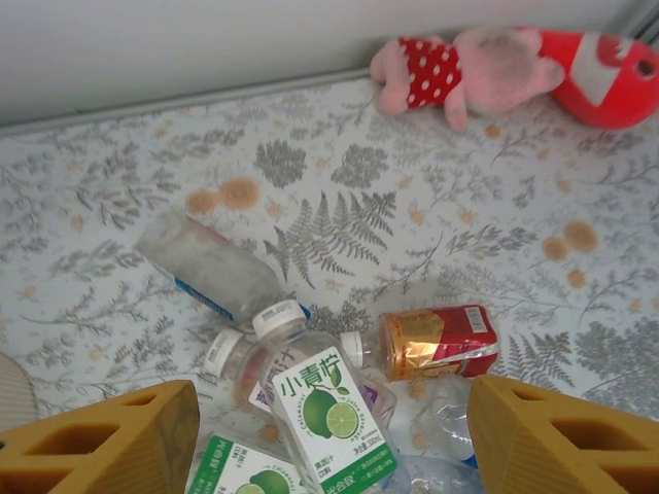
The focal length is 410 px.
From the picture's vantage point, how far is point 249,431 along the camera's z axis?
34.1cm

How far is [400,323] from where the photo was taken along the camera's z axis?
1.120ft

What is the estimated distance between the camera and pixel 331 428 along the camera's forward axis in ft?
0.911

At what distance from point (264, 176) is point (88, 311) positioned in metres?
0.217

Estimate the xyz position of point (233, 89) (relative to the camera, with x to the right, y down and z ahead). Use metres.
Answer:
(-0.115, -0.199, 0.508)

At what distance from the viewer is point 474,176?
18.76 inches

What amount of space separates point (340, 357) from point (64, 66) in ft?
1.392

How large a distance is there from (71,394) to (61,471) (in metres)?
0.348

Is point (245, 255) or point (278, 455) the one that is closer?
point (278, 455)

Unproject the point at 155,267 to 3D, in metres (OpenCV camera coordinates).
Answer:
(-0.148, 0.017, 0.353)

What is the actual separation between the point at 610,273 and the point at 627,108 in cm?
19.0

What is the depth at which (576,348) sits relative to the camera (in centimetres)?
40.8

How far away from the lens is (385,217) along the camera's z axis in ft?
1.451

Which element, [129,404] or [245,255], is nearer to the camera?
[129,404]

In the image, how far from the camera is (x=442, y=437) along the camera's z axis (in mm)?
323

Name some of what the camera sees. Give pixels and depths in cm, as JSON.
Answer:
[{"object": "lime-label bottle", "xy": [324, 413], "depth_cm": 28.1}]

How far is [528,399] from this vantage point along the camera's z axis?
79 mm
